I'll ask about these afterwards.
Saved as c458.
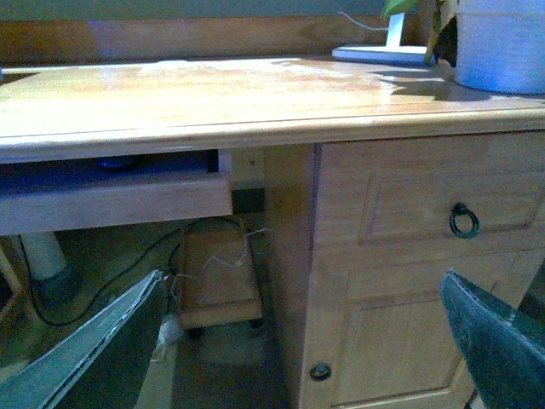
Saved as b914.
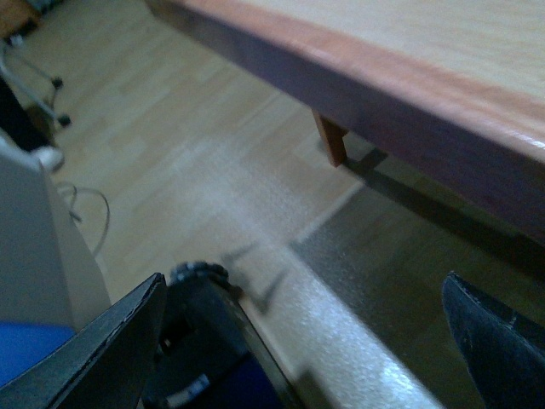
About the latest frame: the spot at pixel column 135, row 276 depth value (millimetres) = 1166
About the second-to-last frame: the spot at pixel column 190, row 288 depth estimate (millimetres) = 970
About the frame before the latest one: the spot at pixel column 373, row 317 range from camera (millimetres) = 550
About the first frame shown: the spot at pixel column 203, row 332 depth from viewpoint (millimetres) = 1015
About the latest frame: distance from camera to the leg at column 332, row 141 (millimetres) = 1022
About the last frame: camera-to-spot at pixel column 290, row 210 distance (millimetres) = 1072
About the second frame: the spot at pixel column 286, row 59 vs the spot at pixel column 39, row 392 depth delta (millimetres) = 135
